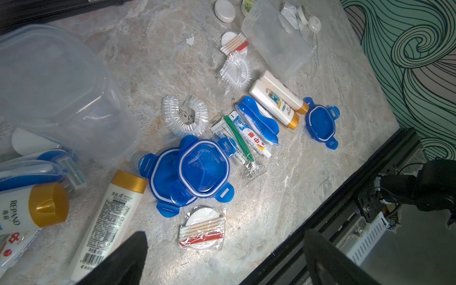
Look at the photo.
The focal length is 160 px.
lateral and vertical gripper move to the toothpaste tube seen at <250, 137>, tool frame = right 5 centimetres, down 4 centimetres
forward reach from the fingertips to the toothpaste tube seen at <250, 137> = 21 centimetres
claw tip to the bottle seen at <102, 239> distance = 18 centimetres
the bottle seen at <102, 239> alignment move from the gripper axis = left 15 centimetres, down 9 centimetres
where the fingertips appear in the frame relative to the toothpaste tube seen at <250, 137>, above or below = below
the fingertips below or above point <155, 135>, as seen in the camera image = below
